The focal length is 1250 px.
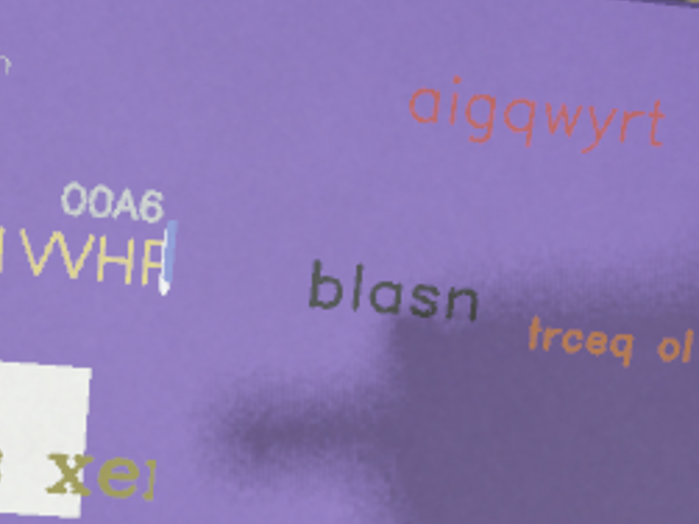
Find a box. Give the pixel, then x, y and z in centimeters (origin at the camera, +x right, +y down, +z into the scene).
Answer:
[349,316], at (0.0, 0.8, 18.6)

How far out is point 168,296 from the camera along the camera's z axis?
184 millimetres

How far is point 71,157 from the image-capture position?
0.583ft

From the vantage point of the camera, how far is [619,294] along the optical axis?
0.188 meters

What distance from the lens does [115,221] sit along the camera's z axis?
0.180 m

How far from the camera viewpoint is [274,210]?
18.2 centimetres

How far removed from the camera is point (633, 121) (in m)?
0.182

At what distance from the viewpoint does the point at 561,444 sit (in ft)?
0.635

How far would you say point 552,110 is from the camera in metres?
0.181
